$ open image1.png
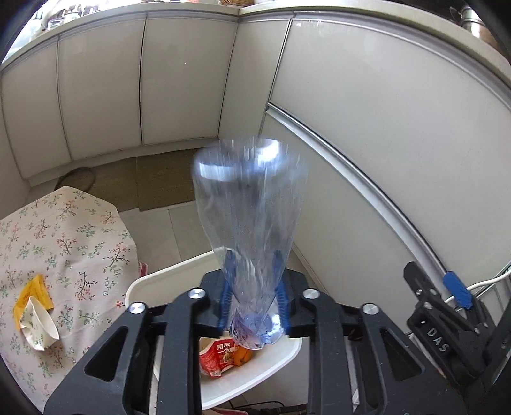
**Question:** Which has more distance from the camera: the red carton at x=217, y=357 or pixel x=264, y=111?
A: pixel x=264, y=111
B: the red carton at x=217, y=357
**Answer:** A

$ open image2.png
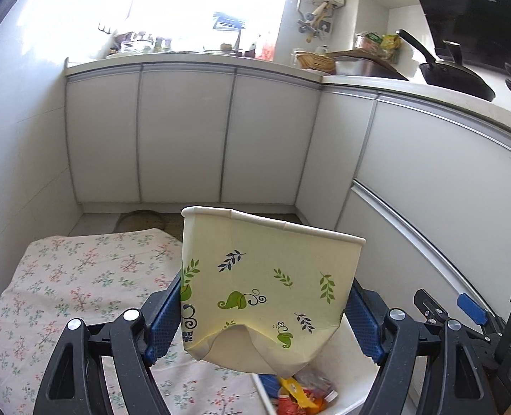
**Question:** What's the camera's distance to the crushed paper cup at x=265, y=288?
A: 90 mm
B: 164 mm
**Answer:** A

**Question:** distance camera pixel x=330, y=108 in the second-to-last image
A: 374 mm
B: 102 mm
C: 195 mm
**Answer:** A

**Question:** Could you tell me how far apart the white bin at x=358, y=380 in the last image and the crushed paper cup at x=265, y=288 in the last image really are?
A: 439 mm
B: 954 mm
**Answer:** A

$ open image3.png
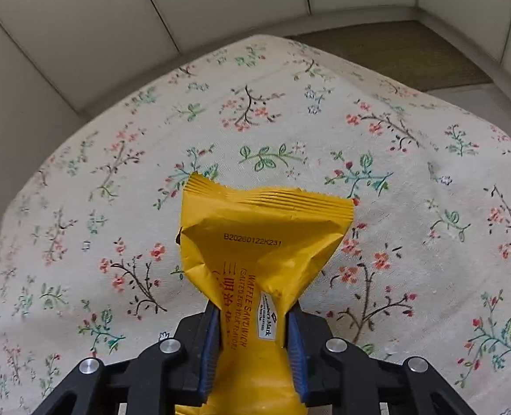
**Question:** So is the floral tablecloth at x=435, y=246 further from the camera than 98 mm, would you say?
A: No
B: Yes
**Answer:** B

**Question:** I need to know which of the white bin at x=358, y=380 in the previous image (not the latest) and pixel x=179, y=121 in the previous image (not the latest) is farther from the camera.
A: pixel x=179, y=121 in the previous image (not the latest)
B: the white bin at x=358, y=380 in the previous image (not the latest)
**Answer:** A

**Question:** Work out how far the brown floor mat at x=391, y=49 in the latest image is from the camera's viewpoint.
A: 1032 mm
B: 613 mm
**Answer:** B

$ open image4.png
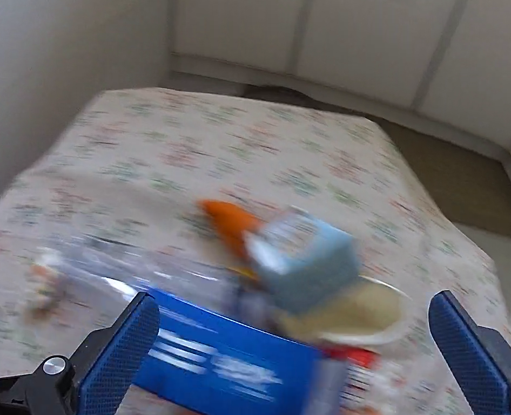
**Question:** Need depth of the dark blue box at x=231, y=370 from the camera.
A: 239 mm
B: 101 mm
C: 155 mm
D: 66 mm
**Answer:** C

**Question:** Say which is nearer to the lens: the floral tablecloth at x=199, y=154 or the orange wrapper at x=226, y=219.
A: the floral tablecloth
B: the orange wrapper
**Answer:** B

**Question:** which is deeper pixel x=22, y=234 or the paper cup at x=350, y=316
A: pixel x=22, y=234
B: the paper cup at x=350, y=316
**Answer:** A

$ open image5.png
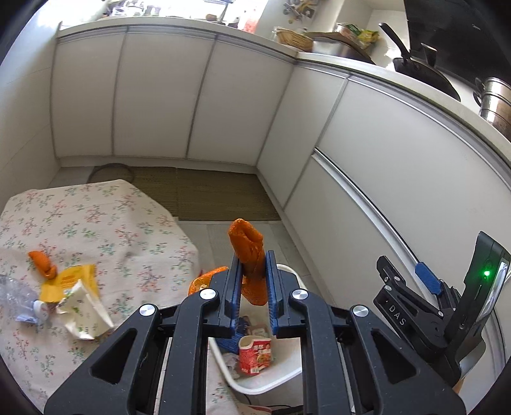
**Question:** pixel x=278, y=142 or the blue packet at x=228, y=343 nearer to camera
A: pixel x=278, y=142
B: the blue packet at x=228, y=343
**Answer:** B

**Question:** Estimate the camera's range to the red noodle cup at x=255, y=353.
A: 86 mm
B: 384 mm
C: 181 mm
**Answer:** B

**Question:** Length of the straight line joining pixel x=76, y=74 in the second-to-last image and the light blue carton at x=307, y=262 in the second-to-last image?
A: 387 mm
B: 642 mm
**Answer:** B

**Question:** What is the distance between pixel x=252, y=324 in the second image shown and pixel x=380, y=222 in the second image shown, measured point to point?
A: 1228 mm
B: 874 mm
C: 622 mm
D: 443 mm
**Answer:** C

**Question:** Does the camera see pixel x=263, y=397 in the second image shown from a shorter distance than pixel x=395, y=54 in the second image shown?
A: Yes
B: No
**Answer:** A

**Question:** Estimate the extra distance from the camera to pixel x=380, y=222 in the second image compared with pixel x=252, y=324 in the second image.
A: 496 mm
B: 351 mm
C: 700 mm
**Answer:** A

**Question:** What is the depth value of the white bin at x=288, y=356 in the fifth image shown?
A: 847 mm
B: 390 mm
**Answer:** B

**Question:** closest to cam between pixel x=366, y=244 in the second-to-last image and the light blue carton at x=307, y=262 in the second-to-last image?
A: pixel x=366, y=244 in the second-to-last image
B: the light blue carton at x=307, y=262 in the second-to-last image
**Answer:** B

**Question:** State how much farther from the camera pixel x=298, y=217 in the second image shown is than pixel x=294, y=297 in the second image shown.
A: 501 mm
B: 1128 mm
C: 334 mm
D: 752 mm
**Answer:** B

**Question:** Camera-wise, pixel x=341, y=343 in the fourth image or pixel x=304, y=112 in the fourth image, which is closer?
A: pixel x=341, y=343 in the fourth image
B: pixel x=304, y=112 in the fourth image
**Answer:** A

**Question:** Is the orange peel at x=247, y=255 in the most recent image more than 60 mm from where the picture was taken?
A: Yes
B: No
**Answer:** A

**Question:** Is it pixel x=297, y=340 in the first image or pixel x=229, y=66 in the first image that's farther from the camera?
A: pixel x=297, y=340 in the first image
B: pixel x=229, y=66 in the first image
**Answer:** B

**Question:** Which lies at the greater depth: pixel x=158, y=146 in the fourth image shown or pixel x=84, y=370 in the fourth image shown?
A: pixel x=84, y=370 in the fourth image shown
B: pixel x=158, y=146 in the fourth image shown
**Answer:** B

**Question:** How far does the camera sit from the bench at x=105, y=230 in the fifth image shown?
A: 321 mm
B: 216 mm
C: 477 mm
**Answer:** A

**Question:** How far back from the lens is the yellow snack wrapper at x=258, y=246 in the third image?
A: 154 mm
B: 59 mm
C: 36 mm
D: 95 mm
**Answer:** D

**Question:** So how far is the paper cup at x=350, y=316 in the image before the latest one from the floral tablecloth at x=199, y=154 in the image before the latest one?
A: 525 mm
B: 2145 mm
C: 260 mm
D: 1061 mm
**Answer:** C

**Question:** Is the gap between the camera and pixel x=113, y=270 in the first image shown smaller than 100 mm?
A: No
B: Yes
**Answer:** A

